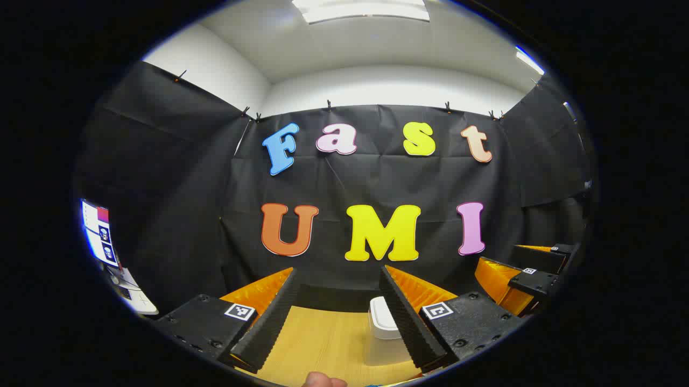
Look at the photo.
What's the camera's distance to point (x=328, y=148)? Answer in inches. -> 33.5
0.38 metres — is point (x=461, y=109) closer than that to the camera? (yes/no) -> No
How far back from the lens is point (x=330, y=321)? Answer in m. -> 0.520
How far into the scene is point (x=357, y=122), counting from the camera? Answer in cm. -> 90.1
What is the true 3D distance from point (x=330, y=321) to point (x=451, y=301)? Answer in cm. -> 70.8
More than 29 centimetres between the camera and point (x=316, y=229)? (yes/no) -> Yes
